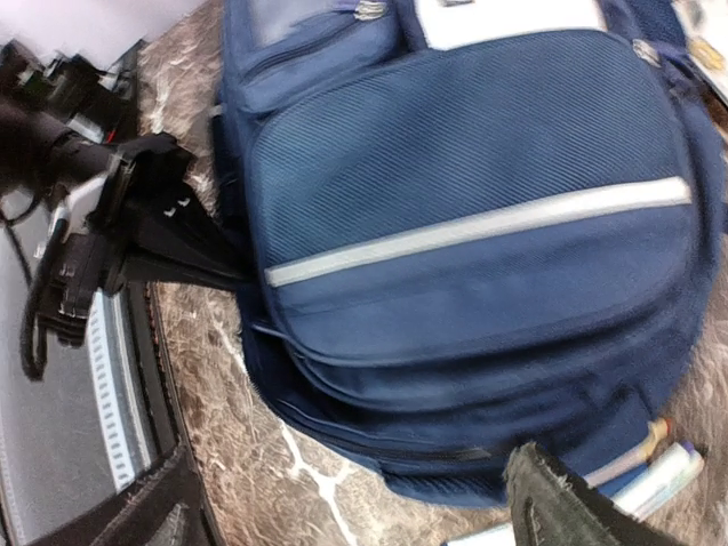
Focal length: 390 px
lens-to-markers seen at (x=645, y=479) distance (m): 0.177
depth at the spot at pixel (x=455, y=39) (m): 0.187
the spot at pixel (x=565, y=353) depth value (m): 0.155
